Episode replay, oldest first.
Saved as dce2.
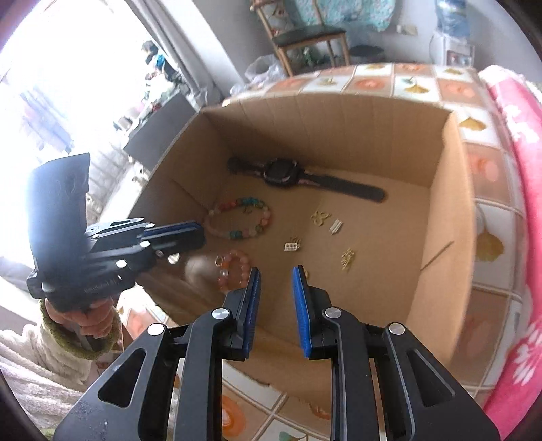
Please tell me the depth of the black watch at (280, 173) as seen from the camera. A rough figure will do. about 250mm
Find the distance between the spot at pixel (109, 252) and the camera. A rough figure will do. about 106mm
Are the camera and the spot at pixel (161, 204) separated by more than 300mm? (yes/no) no
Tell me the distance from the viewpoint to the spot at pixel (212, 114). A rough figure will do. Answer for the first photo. about 239mm
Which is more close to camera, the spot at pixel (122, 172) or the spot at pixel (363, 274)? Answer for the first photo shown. the spot at pixel (363, 274)
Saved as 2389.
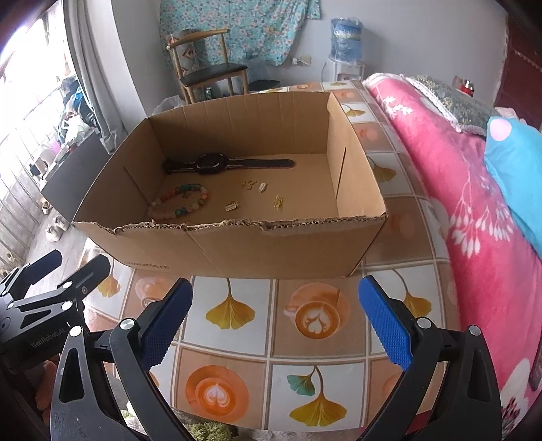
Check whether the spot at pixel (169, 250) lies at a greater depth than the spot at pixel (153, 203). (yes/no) no
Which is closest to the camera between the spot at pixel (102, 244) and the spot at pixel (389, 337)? the spot at pixel (389, 337)
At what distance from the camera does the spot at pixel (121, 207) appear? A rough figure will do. about 227mm
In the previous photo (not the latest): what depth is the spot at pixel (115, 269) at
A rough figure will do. about 89mm
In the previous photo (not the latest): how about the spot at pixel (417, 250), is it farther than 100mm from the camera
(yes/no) yes
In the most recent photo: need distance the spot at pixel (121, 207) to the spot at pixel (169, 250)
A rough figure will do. about 139mm
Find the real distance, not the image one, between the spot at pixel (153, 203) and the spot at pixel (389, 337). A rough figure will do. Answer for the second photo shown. about 334mm
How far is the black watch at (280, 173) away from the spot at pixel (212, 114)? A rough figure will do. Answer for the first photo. about 123mm
